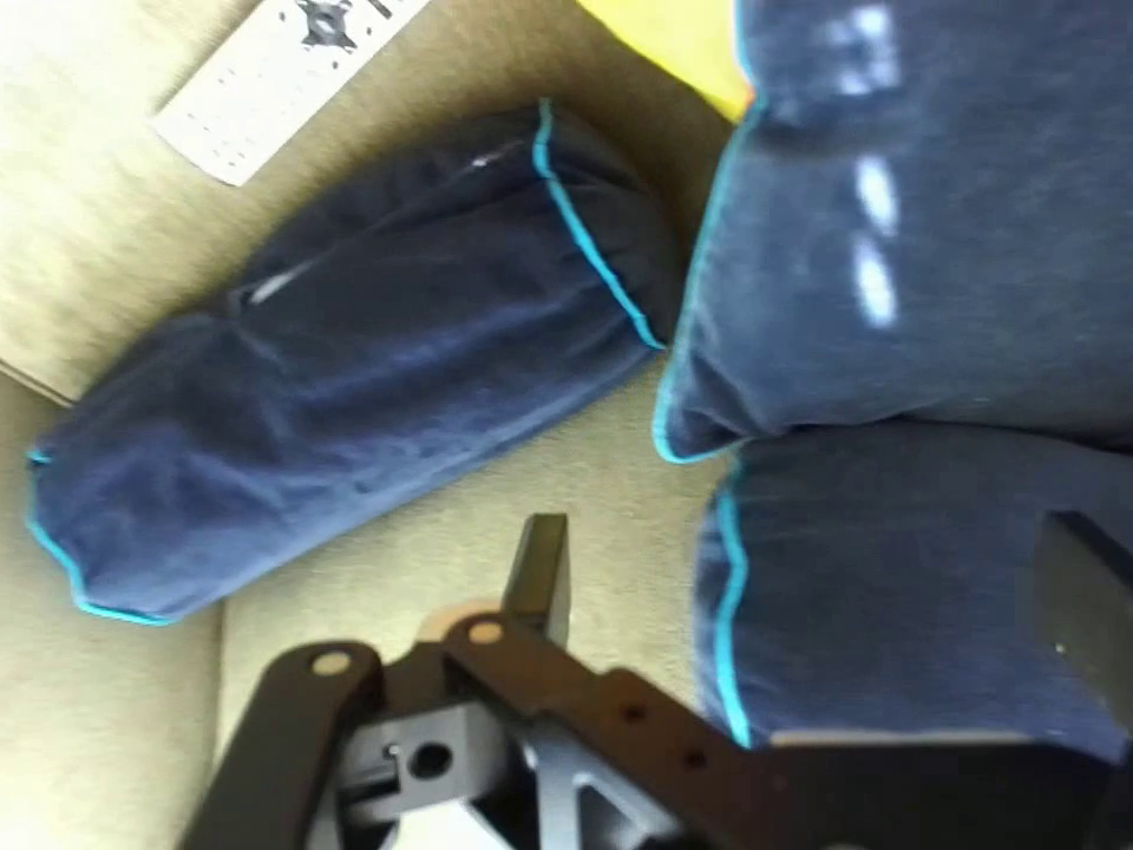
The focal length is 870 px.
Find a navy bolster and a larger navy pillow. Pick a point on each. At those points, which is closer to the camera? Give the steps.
Navy bolster: pixel (353, 366), depth ≈ 48.1 cm
Larger navy pillow: pixel (1063, 236), depth ≈ 24.2 cm
Comparison: 24.2 < 48.1
Closer to the camera: larger navy pillow
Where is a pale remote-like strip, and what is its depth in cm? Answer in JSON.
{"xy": [285, 84], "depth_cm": 47.6}
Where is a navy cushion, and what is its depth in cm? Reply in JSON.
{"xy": [885, 589], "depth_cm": 30.0}
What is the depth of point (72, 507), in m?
0.529
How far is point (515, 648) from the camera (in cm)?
11.2
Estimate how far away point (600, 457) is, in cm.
52.5
